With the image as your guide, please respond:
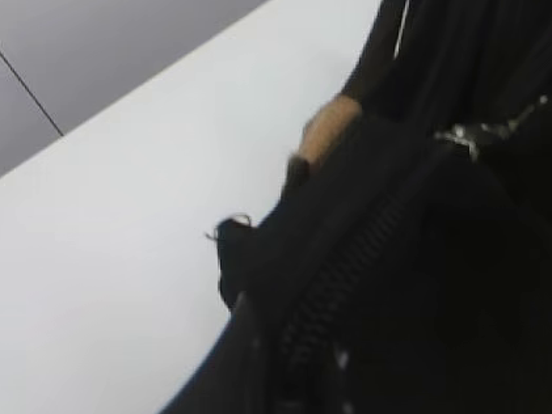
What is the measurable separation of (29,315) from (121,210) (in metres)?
0.07

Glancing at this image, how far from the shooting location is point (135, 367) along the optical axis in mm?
324

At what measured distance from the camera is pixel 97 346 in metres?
0.34

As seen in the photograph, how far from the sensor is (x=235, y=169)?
0.37 metres

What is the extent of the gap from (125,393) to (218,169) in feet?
0.43

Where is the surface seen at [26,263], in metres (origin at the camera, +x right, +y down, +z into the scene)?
(-0.145, 0.033, 0.380)

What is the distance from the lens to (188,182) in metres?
0.38

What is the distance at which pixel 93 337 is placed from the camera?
1.118ft

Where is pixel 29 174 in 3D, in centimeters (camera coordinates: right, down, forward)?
(-15.9, -2.1, 41.9)

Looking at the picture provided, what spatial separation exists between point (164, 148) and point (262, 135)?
64 mm

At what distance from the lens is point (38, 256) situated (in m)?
0.38

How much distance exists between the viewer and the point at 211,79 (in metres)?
0.42

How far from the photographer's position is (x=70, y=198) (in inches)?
15.62

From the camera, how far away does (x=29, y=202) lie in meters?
0.41

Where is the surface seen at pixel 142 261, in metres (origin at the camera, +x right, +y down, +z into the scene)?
(-0.073, 0.030, 0.356)

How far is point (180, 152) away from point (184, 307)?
0.337 ft

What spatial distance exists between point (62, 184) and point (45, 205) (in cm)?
1.6

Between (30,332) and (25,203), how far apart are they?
0.09m
